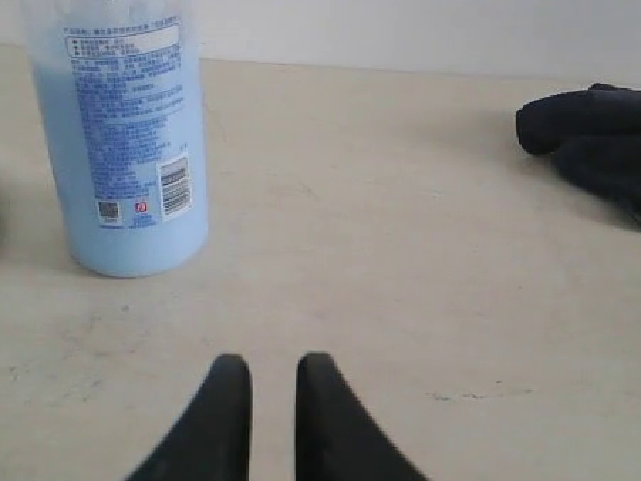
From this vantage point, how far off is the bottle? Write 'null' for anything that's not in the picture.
Somewhere near 34.5 centimetres.
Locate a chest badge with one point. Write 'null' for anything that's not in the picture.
null
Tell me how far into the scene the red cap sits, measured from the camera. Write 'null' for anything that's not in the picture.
null
